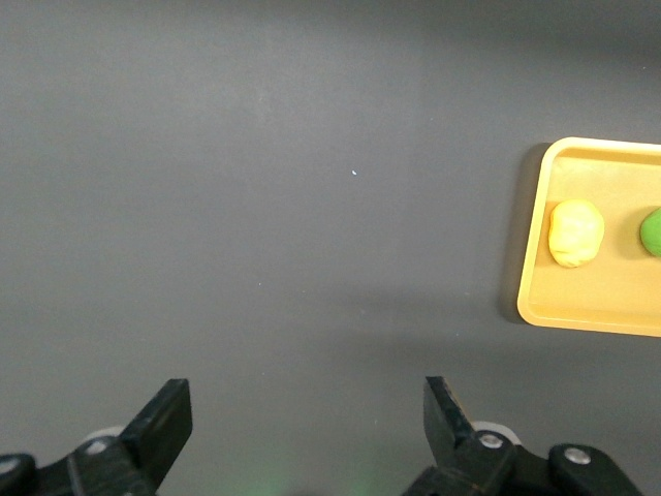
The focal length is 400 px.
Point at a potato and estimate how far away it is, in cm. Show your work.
Location: (575, 233)
Opposite edges: (576, 199), (576, 267)
Apparent span = 267 − 199 = 68 px
Physical span ≈ 9.0 cm
Depth = focal length × physical span / apparent span = 400 × 9.0 / 68 = 52.9 cm
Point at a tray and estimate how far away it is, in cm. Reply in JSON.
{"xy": [537, 301], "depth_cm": 59.4}
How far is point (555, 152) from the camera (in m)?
0.53
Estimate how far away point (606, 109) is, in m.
0.55
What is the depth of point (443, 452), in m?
0.12
